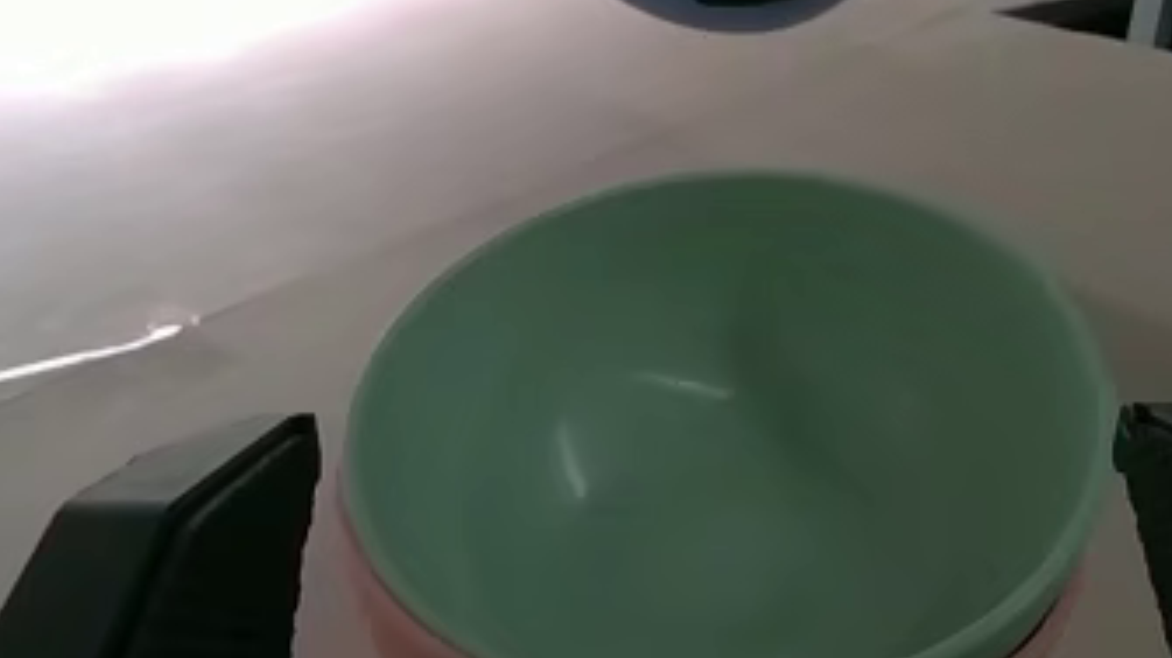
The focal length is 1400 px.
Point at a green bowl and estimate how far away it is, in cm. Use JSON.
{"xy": [739, 449], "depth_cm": 28.3}
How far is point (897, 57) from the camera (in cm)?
62.2
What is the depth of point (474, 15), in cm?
64.3
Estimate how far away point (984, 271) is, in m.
0.26
